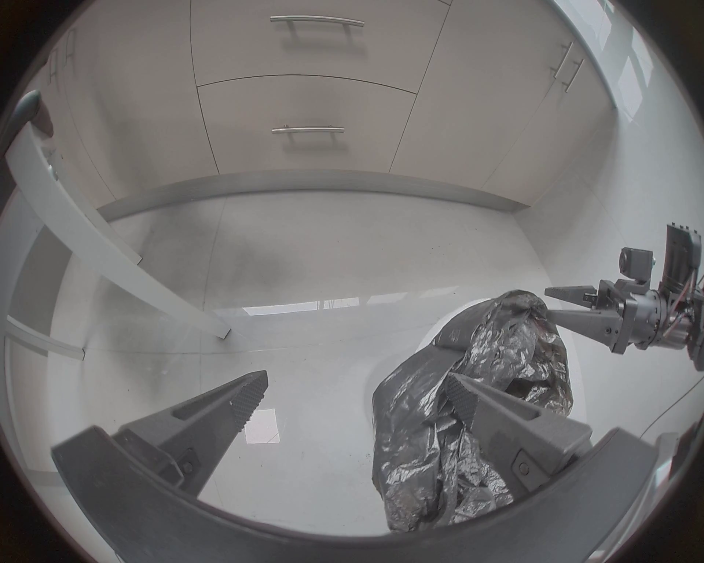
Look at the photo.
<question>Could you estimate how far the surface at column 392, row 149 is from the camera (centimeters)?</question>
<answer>42.1 cm</answer>
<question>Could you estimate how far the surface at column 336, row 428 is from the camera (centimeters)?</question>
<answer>29.3 cm</answer>
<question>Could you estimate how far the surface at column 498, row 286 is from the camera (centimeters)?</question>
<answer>53.1 cm</answer>
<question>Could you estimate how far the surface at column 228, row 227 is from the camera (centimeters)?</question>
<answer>45.0 cm</answer>
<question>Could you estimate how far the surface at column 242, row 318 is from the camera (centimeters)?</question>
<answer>35.7 cm</answer>
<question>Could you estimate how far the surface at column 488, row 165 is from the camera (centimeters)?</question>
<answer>47.5 cm</answer>
